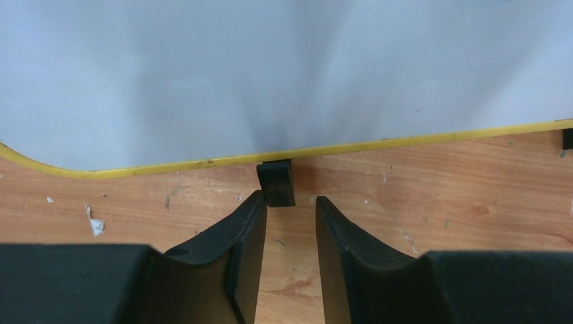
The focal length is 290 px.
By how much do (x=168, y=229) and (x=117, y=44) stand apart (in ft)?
0.346

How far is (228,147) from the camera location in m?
0.121

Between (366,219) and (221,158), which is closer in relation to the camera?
(221,158)

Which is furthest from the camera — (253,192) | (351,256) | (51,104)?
(253,192)

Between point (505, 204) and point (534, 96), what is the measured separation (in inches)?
2.98

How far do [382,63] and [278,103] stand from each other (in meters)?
0.037

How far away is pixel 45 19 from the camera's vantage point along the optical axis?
0.256ft

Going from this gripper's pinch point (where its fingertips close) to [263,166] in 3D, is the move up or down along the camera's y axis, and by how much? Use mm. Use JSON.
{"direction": "up", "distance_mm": 18}

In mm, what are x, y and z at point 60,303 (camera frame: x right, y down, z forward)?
(-24, 14, 30)

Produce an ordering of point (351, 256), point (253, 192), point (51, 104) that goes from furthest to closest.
point (253, 192) → point (51, 104) → point (351, 256)

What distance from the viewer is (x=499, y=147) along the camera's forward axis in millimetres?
155

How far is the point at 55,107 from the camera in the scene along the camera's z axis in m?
0.099

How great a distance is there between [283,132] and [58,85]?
0.251 feet

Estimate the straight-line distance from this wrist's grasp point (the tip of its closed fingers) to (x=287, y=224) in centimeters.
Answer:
1.7

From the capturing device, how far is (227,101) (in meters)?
0.102

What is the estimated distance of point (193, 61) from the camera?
8.8 cm

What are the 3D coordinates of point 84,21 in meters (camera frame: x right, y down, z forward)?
(-0.056, -0.039, 0.077)

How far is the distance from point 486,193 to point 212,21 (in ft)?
0.525

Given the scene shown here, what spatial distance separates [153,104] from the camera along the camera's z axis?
101 mm

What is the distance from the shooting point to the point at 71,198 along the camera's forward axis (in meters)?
0.158

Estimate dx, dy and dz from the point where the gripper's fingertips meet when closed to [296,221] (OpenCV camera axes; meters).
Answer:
(0.003, 0.012, 0.010)

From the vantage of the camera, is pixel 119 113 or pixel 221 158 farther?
pixel 221 158

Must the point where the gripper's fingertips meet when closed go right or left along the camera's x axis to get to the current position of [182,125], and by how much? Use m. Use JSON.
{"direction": "left", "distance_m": 0.041}

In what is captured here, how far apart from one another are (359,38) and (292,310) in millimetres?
145

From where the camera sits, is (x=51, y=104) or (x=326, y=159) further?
(x=326, y=159)

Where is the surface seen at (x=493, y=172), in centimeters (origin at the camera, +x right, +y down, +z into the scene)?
(11.0, 0.4, 15.7)

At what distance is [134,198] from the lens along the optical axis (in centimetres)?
15.8
